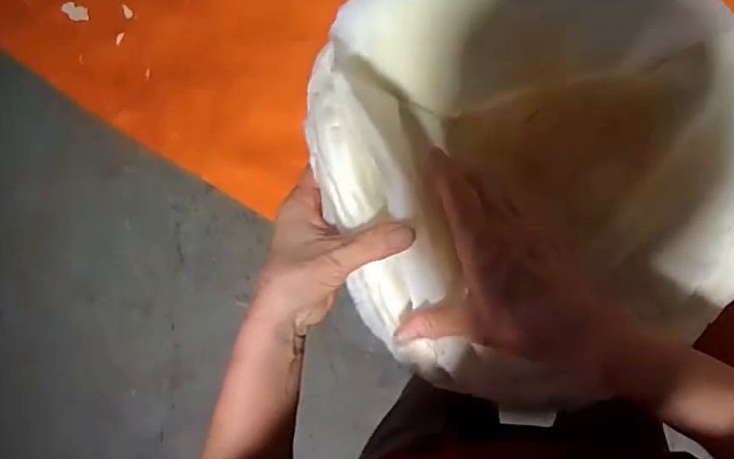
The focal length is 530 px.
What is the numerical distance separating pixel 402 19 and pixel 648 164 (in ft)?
0.71

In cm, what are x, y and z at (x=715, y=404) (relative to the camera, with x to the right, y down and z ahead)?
(19.5, 11.0, 24.6)

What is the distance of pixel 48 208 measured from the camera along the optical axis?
1.55 meters

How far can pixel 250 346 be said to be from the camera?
1.043 ft

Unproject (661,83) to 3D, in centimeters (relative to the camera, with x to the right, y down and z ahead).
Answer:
(22.0, -10.8, 34.1)

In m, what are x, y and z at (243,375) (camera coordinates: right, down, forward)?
(-0.080, 0.092, 0.319)

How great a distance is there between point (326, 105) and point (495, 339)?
195 mm

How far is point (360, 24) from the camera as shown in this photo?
0.38 metres

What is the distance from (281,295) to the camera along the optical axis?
0.31m

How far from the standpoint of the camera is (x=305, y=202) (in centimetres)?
34.0

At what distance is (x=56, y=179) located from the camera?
60.42 inches

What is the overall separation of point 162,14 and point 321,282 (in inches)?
13.54

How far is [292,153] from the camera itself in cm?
43.7

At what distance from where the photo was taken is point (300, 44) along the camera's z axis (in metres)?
0.44

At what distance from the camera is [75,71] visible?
1.661ft
